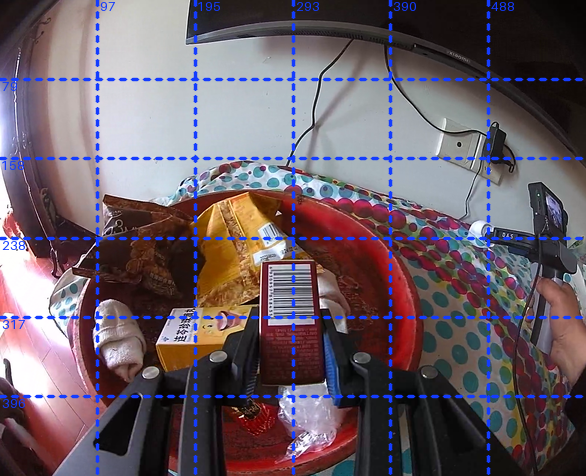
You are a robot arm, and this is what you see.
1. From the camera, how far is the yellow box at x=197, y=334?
133 millimeters
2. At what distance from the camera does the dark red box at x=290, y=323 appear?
98 millimeters
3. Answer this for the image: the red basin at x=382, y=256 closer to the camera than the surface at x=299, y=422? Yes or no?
no
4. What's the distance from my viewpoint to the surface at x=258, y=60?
372 millimeters
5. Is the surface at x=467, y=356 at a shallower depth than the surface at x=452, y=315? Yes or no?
yes
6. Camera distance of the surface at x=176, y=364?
120 millimeters
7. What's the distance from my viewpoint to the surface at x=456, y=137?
334 millimeters
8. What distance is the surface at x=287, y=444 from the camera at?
108 millimeters
